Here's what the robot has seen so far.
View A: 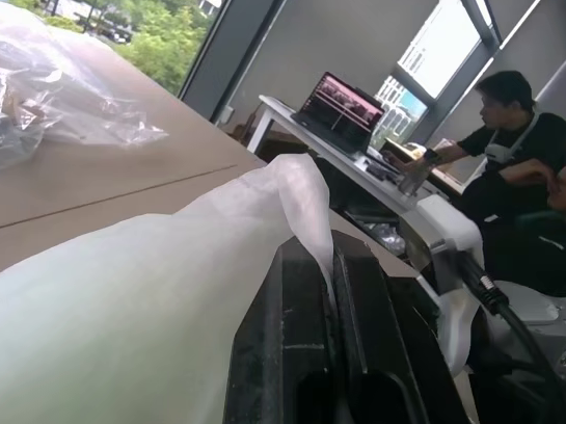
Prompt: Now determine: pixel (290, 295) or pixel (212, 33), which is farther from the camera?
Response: Pixel (212, 33).

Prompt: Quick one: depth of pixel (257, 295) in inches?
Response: 2.8 inches.

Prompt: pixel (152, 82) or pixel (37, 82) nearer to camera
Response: Pixel (37, 82).

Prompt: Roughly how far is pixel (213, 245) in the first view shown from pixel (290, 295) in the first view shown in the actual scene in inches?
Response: 1.5 inches.

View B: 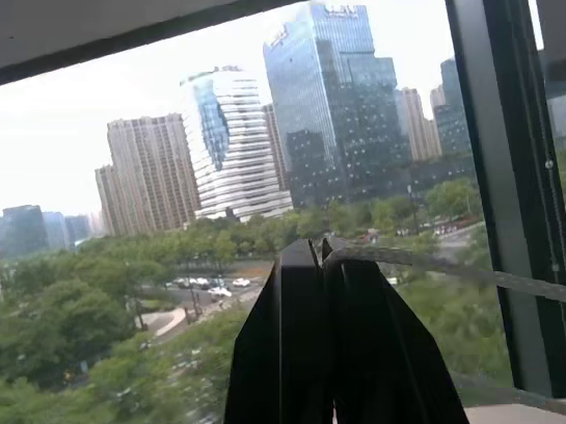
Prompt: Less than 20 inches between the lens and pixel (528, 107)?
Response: No.

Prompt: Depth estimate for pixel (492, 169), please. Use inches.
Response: 38.2 inches.

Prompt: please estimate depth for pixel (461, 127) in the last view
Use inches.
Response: 42.2 inches.

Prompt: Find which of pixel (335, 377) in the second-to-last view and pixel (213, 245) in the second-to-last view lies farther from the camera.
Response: Pixel (213, 245) in the second-to-last view.

